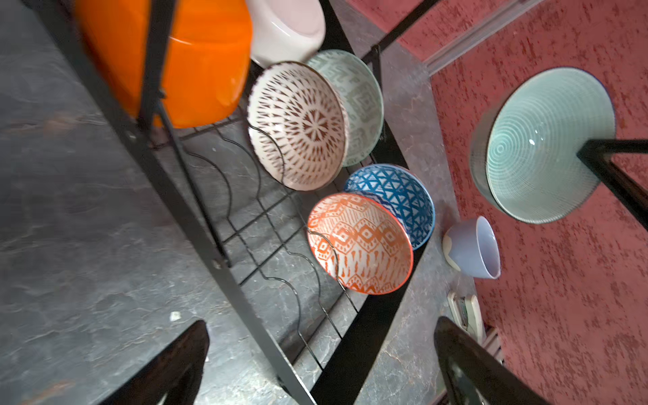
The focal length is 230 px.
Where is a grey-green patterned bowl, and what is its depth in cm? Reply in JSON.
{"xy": [338, 65], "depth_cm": 24.3}
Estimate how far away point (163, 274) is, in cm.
18.8
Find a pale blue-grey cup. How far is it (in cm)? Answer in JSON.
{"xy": [471, 252], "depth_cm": 44.2}
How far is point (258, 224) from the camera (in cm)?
24.7
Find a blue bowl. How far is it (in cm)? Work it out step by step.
Pixel: (385, 180)
Edges: (361, 167), (433, 228)
Apparent size = √((433 − 361)² + (228 − 167)²) = 94 px
Actual size ≈ 10.5 cm
Distance from the camera = focal length × actual size ÷ apparent size = 230 × 10.5 ÷ 94 = 25.7 cm
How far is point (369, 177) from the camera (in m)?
0.277
